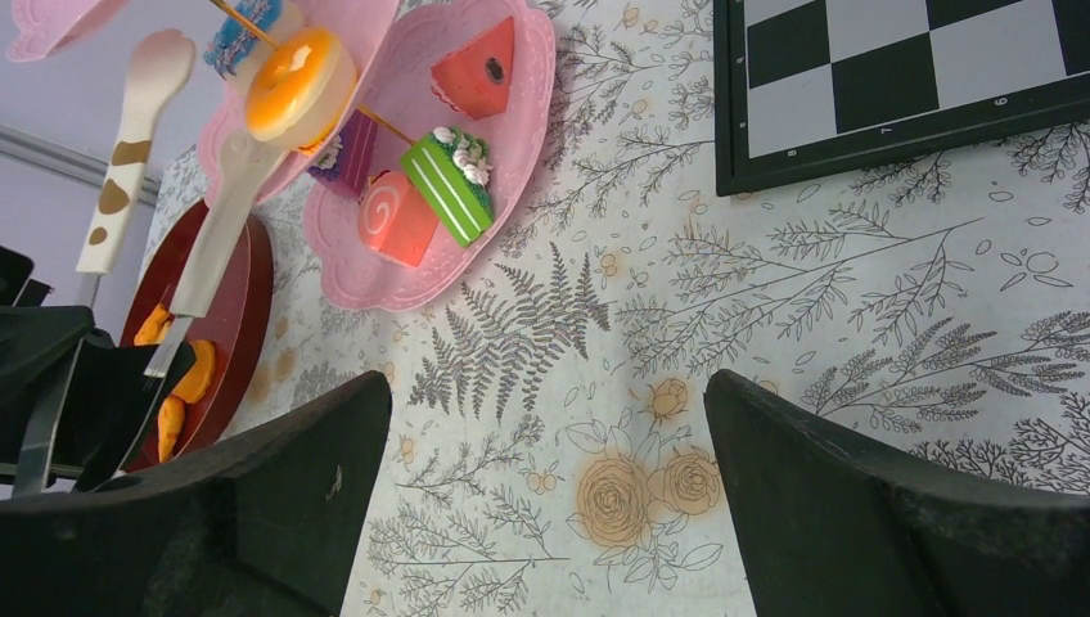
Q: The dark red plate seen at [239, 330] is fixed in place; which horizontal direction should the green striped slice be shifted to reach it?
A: left
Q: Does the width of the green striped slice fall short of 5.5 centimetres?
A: Yes.
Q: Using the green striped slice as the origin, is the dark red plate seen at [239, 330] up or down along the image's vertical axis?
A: down
